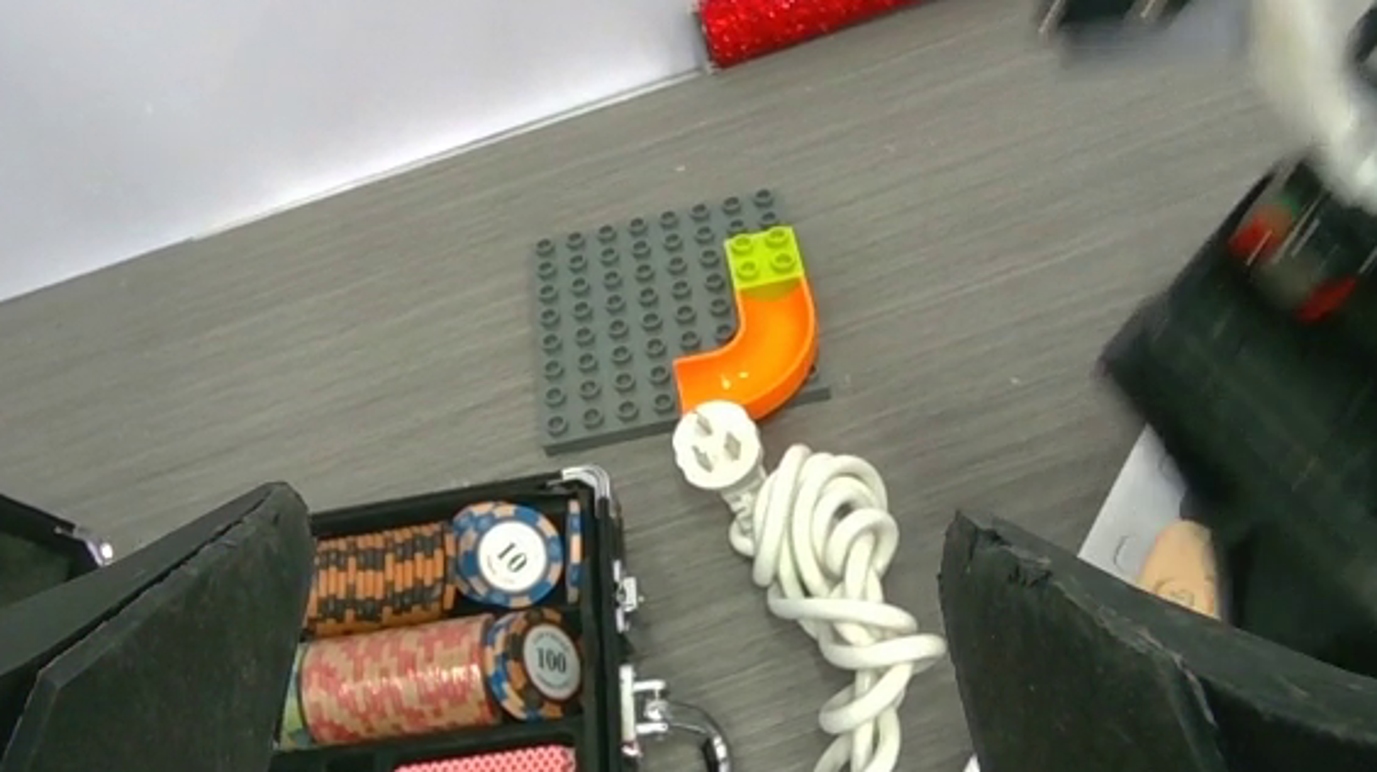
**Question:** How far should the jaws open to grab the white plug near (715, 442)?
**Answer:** 38 millimetres

